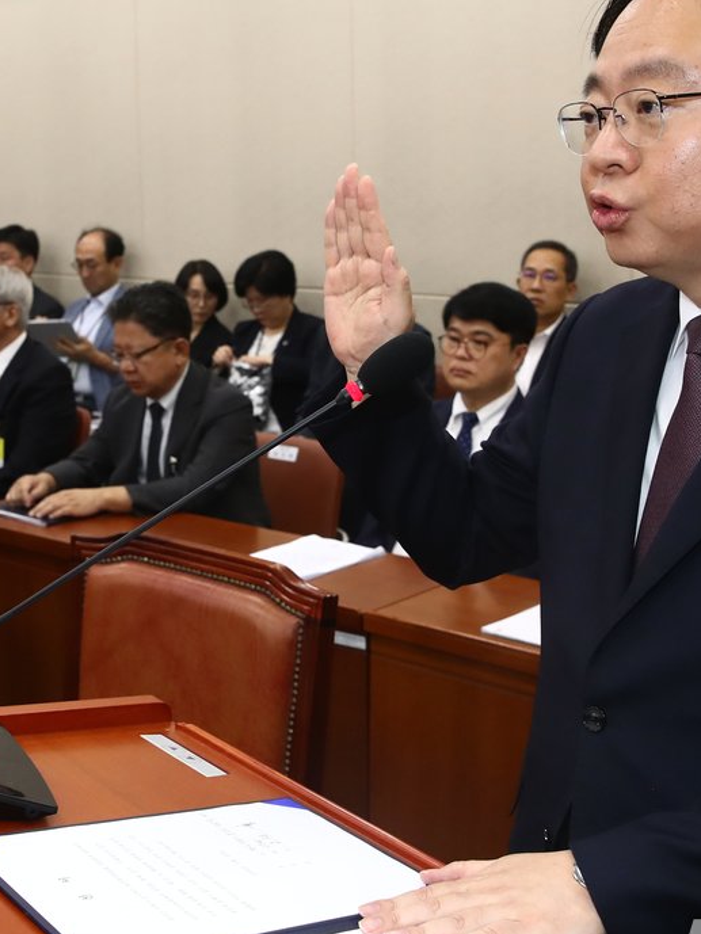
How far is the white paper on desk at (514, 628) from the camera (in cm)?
239.8
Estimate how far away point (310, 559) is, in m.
3.002
